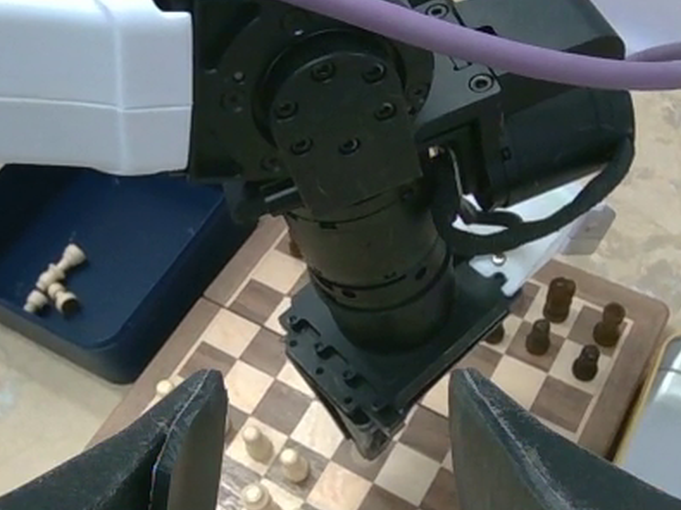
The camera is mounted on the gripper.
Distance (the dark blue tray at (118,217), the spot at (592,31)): 0.47 m
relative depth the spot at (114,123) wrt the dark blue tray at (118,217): -0.44 m
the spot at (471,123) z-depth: 0.24 m
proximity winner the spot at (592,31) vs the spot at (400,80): the spot at (400,80)
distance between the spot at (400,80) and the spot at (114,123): 0.07 m
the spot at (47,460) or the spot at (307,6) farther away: the spot at (47,460)
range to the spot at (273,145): 0.20 m
